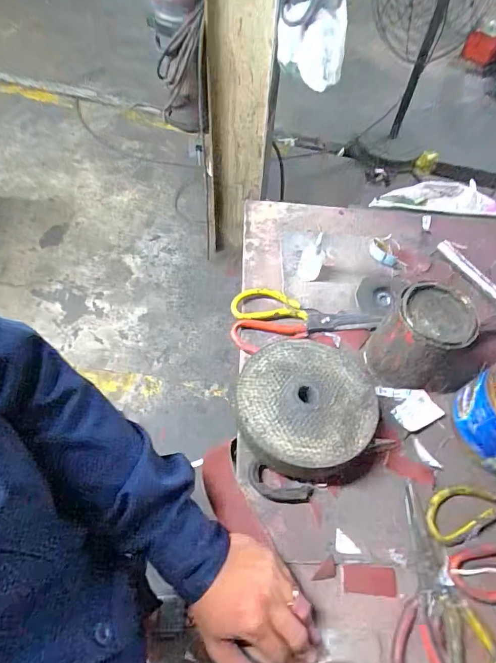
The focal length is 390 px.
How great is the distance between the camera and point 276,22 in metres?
1.04

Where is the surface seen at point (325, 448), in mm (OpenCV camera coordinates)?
(84, 128, 421)

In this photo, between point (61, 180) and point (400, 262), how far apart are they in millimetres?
2105

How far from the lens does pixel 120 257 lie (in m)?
1.84

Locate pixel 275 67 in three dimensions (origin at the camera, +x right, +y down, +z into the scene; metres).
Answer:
(0.083, -0.803, 1.176)

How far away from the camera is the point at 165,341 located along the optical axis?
159.0cm

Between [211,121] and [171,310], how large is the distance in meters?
0.76

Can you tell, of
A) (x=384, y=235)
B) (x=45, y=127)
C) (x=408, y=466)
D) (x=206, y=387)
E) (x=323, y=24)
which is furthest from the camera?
(x=45, y=127)

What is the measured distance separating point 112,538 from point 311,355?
29.5cm

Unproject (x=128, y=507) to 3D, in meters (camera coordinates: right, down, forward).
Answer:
(-0.106, 0.157, 0.347)

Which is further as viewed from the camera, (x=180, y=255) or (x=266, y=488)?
(x=180, y=255)

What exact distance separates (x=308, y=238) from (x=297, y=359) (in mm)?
264

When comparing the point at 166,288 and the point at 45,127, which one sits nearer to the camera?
the point at 166,288

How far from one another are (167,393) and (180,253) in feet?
2.29

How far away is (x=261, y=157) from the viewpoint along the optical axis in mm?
1420

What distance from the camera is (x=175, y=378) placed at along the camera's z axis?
151.8 centimetres

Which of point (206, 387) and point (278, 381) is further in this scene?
point (206, 387)

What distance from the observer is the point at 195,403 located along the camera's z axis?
1492mm

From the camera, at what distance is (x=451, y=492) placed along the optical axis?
45.9cm

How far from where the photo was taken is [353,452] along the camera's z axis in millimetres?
418

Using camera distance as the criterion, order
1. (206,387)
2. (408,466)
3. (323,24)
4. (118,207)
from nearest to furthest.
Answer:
(408,466), (323,24), (206,387), (118,207)

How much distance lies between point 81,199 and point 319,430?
2095 mm

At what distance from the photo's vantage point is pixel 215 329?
1.61m
